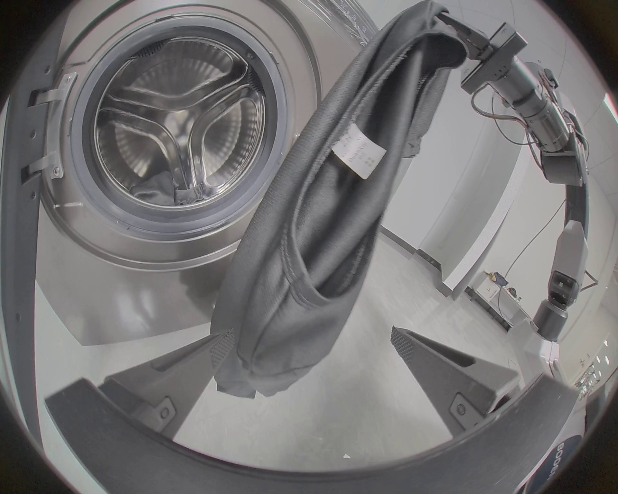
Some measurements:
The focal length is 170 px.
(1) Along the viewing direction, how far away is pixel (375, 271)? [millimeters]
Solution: 1144 mm
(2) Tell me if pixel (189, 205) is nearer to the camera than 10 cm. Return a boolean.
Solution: false
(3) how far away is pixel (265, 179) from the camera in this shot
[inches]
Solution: 11.0 in
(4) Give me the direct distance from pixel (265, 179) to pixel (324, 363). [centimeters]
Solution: 52.1 cm
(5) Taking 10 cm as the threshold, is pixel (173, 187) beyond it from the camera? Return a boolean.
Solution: true
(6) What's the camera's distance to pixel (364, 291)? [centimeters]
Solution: 86.7 cm
